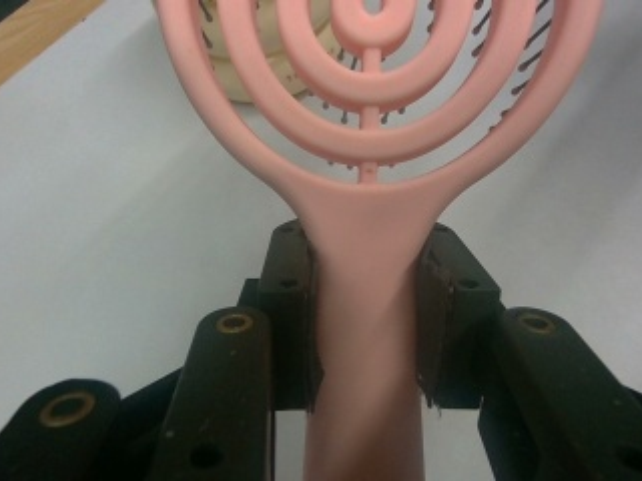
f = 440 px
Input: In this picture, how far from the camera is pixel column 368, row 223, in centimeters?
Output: 8.0 cm
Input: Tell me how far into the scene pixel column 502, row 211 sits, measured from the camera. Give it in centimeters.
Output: 20.8 cm
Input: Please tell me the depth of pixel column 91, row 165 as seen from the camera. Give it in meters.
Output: 0.252 m
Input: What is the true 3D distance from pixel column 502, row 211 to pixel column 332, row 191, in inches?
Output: 6.0 in
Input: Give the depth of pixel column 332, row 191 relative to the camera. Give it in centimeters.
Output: 8.0 cm
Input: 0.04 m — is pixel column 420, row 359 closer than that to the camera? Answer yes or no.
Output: no
